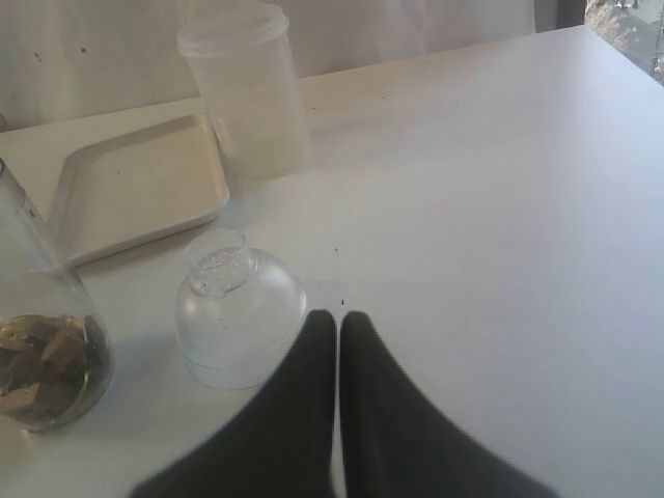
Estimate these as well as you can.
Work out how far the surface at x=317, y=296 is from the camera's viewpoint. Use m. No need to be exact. 0.37 m
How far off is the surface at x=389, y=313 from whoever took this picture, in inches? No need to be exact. 13 in
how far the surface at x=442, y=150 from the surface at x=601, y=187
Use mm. 143 mm
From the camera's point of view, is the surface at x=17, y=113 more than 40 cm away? Yes
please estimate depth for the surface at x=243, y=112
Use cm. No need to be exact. 47 cm
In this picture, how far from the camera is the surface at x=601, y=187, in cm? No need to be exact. 41 cm
